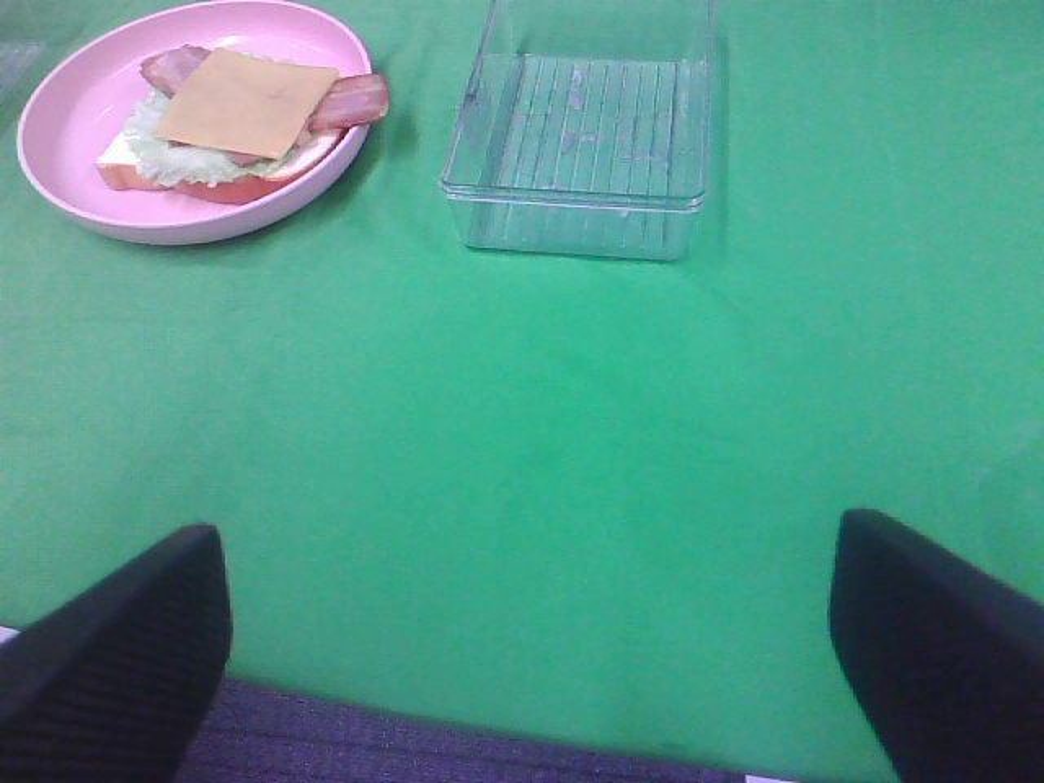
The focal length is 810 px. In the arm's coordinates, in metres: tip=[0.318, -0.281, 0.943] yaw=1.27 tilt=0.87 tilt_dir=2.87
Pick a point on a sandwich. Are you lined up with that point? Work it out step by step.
Sandwich: pixel (230, 123)
Spot straight below the gripper: (526, 719)
Offset right in the picture ≈ -0.155 m
Offset up in the picture ≈ 0.293 m
Picture right, in the arm's axes = (cos(yaw), sin(yaw)) = (cos(1.27), sin(1.27)) = (0.296, 0.955)
Picture up, in the arm's axes = (-sin(yaw), cos(yaw)) = (-0.955, 0.296)
Move = offset right × picture right + offset up × picture up = -0.155 × (0.296, 0.955) + 0.293 × (-0.955, 0.296) = (-0.326, -0.061) m
Goal = tip + move = (0.318, -0.281) + (-0.326, -0.061) = (-0.008, -0.342) m
Length of the move = √((-0.326)² + (-0.061)²) = 0.332 m
Lined up (within 0.02 m)? 0.332 ≥ 0.02, so no
